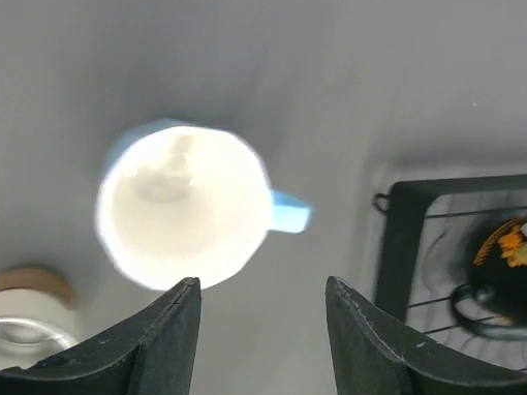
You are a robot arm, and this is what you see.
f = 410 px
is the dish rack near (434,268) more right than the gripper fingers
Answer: yes
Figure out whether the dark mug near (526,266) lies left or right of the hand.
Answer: right
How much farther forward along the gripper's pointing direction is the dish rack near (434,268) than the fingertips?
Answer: approximately 0.151 metres
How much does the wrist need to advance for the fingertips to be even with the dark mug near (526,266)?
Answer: approximately 0.126 metres
